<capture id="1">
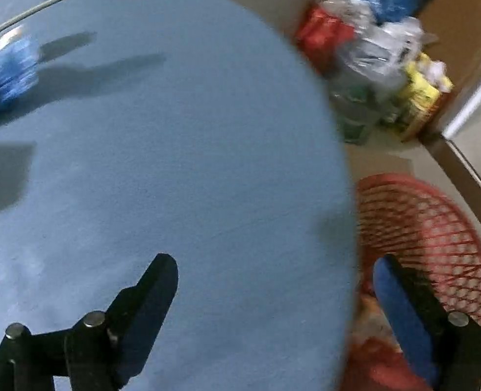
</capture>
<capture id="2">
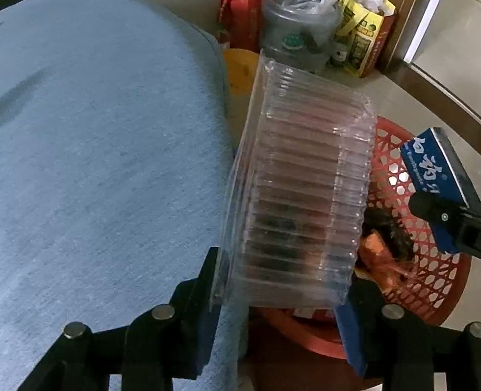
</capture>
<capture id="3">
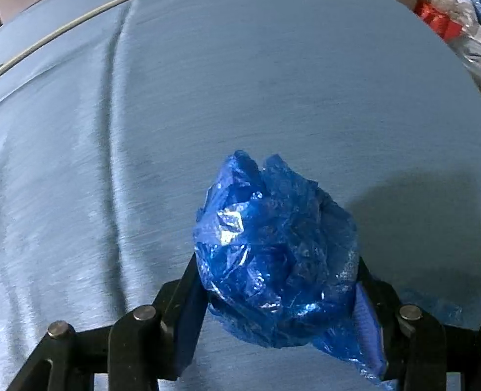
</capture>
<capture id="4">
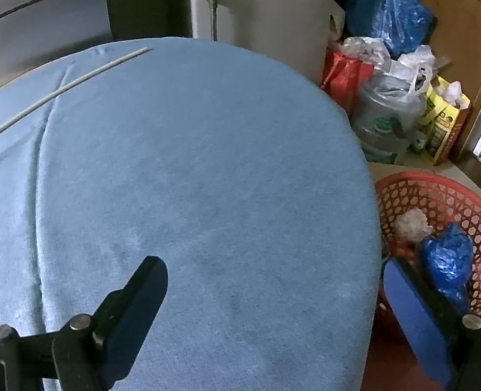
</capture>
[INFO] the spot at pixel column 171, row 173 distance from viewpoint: 31 centimetres.
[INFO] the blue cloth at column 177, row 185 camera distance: 30 centimetres.
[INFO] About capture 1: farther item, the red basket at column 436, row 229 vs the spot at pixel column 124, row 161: The red basket at column 436, row 229.
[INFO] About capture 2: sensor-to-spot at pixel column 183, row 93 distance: 23 centimetres.
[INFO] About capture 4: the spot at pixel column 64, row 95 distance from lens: 45 centimetres.
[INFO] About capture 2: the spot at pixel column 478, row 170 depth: 93 centimetres.
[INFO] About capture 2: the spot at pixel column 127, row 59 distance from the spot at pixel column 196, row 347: 27 centimetres.
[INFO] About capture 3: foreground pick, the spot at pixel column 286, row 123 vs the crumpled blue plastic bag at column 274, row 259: The crumpled blue plastic bag at column 274, row 259.
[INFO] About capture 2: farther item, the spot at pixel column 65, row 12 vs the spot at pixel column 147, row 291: The spot at pixel column 65, row 12.
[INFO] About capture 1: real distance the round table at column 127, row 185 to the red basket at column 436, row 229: 36 centimetres.
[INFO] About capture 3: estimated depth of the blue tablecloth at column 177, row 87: 25 centimetres.
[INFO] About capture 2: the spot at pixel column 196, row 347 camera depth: 7 centimetres.
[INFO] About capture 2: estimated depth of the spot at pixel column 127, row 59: 26 centimetres.
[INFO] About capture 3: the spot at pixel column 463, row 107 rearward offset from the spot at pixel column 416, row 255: 6 centimetres.
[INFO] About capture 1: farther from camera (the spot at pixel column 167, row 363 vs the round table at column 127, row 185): The round table at column 127, row 185.
